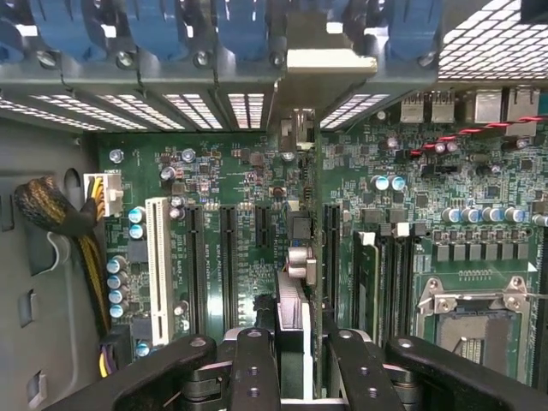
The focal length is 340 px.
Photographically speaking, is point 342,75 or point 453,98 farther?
point 453,98

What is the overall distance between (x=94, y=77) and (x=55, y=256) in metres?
0.106

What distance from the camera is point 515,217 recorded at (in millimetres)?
204

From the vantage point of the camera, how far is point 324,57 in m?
0.089

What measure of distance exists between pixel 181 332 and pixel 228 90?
6.30 inches

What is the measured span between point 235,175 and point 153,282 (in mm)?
78

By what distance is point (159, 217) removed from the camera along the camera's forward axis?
7.43 inches

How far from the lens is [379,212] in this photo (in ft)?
0.669

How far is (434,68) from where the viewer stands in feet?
0.307

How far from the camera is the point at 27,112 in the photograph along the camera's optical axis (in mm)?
123

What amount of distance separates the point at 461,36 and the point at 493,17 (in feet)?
0.049

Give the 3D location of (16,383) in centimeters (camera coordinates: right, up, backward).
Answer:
(-10.6, -7.2, -13.8)

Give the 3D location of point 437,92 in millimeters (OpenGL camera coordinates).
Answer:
(92, 65, -187)

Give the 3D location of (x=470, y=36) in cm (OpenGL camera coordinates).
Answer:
(6.7, 5.9, -11.3)

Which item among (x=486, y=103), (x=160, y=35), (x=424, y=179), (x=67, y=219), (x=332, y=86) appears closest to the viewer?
(x=160, y=35)

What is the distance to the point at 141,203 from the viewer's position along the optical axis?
0.200m

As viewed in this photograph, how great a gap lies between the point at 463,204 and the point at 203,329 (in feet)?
0.591

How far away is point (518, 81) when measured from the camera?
0.550 feet

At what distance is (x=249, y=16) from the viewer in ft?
0.250

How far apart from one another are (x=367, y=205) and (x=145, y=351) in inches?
6.37

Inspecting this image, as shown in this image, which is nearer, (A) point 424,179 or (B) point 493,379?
(B) point 493,379

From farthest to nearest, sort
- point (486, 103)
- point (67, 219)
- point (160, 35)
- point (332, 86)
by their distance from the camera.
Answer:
1. point (486, 103)
2. point (67, 219)
3. point (332, 86)
4. point (160, 35)
